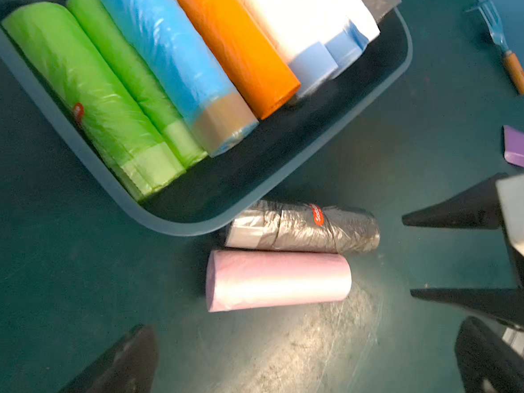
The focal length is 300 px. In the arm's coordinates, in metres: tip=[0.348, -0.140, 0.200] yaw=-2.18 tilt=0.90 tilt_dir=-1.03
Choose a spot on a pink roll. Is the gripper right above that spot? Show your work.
Pink roll: pixel (252, 278)
Spot straight below the gripper: (211, 292)
Offset right in the picture ≈ 0.031 m
Offset up in the picture ≈ 0.008 m
Picture right, in the arm's axes = (cos(yaw), sin(yaw)) = (cos(-2.18), sin(-2.18)) = (-0.572, -0.820)
Picture up, in the arm's axes = (-sin(yaw), cos(yaw)) = (0.820, -0.572)
Move = offset right × picture right + offset up × picture up = 0.031 × (-0.572, -0.820) + 0.008 × (0.820, -0.572) = (-0.011, -0.030) m
Target = tip + move = (0.348, -0.140) + (-0.011, -0.030) = (0.337, -0.170) m
Length of the move = √((-0.011)² + (-0.030)²) = 0.032 m
Lined up (within 0.02 m)? 0.032 ≥ 0.02, so no
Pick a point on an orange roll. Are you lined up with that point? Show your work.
Orange roll: pixel (258, 71)
Spot straight below the gripper: (211, 292)
Offset right in the picture ≈ 0.010 m
Offset up in the picture ≈ 0.151 m
Picture right, in the arm's axes = (cos(yaw), sin(yaw)) = (cos(-2.18), sin(-2.18)) = (-0.572, -0.820)
Picture up, in the arm's axes = (-sin(yaw), cos(yaw)) = (0.820, -0.572)
Move = offset right × picture right + offset up × picture up = 0.010 × (-0.572, -0.820) + 0.151 × (0.820, -0.572) = (0.118, -0.095) m
Target = tip + move = (0.348, -0.140) + (0.118, -0.095) = (0.466, -0.235) m
Length of the move = √(0.118² + (-0.095)²) = 0.151 m
Lined up (within 0.02 m)? 0.151 ≥ 0.02, so no
